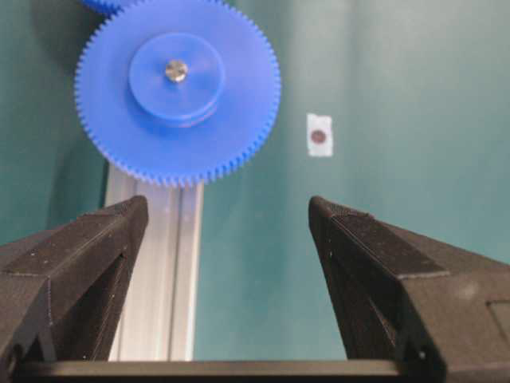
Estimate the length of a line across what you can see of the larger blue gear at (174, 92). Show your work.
Real size ≈ 12.2 cm
Opposite edges: (76, 92), (280, 92)
Apparent size = 280 - 76 = 204 px
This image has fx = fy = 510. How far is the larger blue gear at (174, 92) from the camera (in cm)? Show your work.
Distance = focal length * real size / apparent size = 510 * 12.2 / 204 = 30.5 cm
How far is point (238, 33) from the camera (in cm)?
31.5
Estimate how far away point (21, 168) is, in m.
0.354
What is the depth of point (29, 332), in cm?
8.7
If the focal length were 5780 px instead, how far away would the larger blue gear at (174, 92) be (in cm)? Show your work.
Distance = focal length * real size / apparent size = 5780 * 12.2 / 204 = 345.7 cm
